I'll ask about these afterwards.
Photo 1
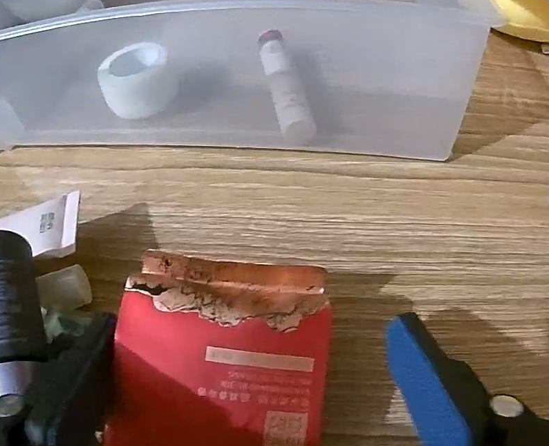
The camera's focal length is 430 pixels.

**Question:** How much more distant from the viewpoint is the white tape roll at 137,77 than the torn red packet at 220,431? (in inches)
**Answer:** roughly 2.6 in

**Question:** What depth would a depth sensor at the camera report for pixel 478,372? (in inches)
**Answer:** roughly 4.8 in

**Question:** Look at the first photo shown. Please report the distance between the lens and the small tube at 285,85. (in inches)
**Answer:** roughly 6.2 in

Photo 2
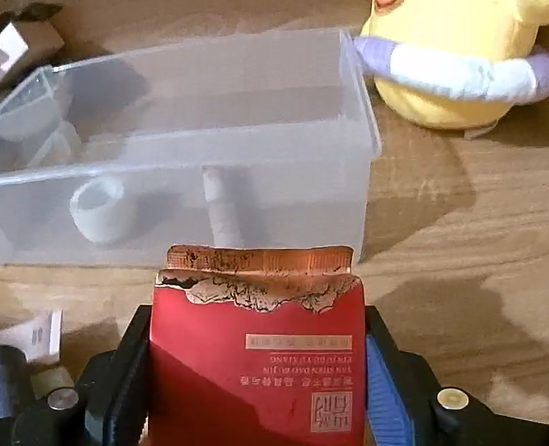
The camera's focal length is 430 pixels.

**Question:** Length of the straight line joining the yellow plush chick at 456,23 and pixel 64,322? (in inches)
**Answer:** roughly 11.2 in

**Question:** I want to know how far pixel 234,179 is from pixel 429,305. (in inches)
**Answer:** roughly 4.4 in

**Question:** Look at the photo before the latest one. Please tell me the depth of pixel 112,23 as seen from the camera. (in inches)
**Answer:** roughly 5.4 in

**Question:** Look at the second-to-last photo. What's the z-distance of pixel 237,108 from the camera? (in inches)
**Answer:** roughly 6.7 in

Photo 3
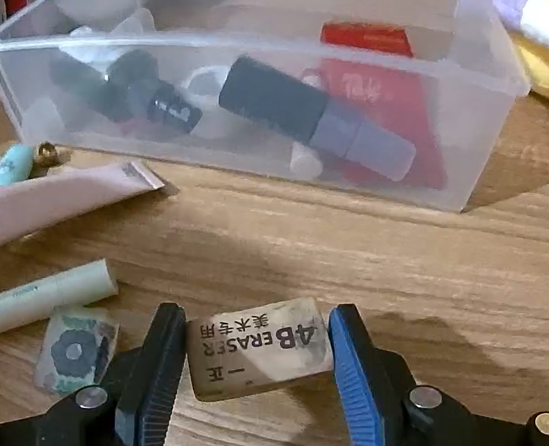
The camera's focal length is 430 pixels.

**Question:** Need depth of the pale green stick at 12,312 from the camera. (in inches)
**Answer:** roughly 5.7 in

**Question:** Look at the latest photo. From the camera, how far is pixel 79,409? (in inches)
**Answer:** roughly 2.8 in

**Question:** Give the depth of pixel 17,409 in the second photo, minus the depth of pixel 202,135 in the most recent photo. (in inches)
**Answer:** -2.5 in

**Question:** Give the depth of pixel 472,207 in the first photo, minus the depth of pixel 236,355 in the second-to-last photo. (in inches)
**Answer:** 2.6 in

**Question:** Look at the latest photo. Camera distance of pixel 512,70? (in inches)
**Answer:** roughly 5.6 in

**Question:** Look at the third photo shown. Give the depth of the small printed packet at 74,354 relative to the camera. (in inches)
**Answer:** roughly 5.4 in

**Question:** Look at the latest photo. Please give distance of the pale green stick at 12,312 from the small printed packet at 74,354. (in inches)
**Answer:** roughly 1.4 in

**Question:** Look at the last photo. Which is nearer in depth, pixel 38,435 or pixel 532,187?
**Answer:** pixel 38,435

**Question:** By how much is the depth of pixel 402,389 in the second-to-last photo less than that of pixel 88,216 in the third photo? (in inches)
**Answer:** 4.5 in

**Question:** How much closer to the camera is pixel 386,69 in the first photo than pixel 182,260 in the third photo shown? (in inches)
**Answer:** 1.3 in

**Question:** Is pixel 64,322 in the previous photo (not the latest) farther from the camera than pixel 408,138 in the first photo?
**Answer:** yes

